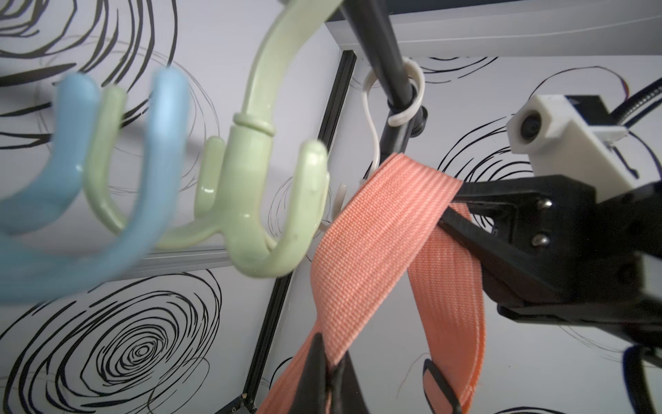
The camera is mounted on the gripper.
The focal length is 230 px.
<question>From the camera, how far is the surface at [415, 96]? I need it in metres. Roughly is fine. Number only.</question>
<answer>0.17</answer>
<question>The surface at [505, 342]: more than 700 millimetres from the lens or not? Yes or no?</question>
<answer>no</answer>
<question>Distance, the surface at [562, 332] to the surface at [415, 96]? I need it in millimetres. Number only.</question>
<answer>461</answer>
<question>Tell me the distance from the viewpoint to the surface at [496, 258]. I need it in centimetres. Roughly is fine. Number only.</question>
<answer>12</answer>
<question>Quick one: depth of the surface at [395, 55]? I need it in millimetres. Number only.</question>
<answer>138</answer>
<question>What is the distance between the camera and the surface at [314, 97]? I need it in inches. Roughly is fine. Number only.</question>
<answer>23</answer>
